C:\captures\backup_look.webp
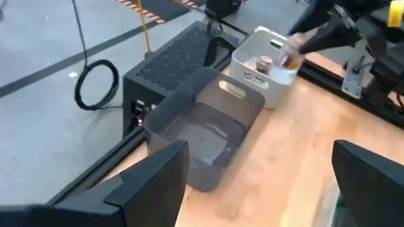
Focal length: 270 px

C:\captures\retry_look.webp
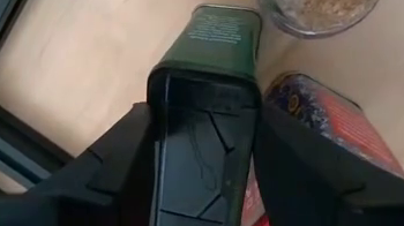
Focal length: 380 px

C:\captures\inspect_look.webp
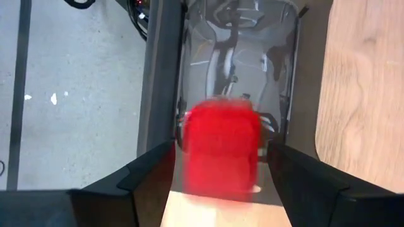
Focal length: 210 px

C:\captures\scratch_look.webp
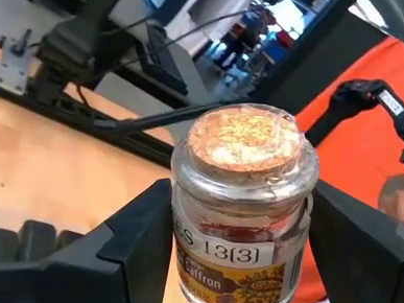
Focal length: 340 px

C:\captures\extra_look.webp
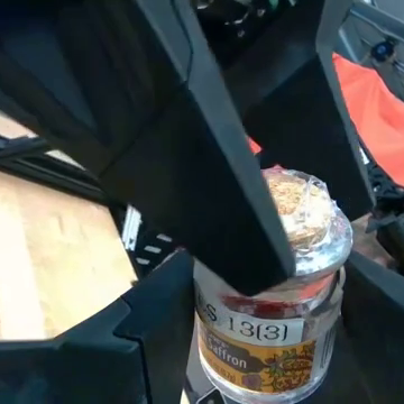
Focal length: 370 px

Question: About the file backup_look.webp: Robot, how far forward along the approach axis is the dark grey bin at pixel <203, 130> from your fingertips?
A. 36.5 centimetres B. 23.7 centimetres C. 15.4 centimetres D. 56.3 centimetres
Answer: A. 36.5 centimetres

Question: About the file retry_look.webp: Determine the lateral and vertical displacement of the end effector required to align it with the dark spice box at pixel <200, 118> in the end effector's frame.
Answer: 0.2 centimetres left; 0.6 centimetres up.

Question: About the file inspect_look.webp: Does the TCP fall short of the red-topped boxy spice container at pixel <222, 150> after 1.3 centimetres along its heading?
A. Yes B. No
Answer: A. Yes

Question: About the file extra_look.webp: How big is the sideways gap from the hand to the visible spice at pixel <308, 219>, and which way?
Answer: 0.8 centimetres right.

